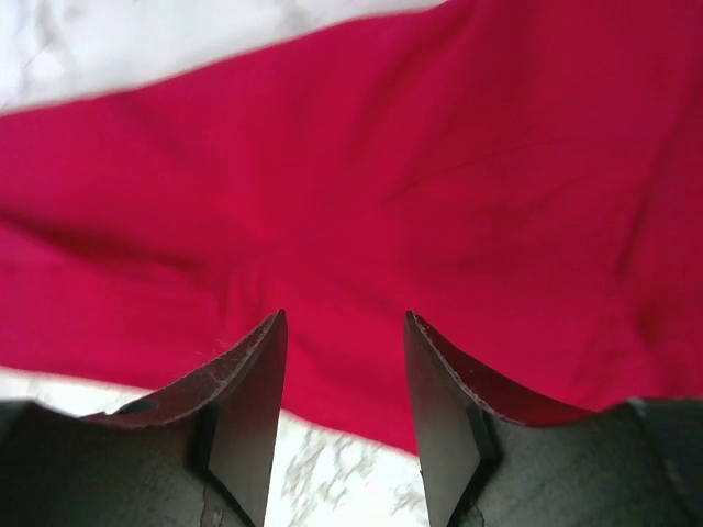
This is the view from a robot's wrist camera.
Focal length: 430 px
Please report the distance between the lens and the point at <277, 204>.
22.6 centimetres
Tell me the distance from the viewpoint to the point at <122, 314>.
27.8 centimetres
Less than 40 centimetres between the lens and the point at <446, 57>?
yep
